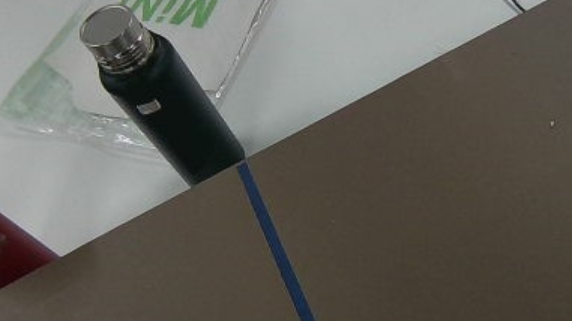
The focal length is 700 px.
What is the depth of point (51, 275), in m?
0.61
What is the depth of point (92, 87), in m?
0.88
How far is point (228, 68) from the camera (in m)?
0.85
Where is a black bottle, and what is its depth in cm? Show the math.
Pixel: (144, 74)
Edges: (130, 114), (189, 70)
Span in pixels = sqrt((189 - 130)**2 + (114 - 70)**2) = 74 px
Actual span ~ 6.5 cm
Depth = focal length * actual span / span in pixels = 700 * 6.5 / 74 = 61.5 cm
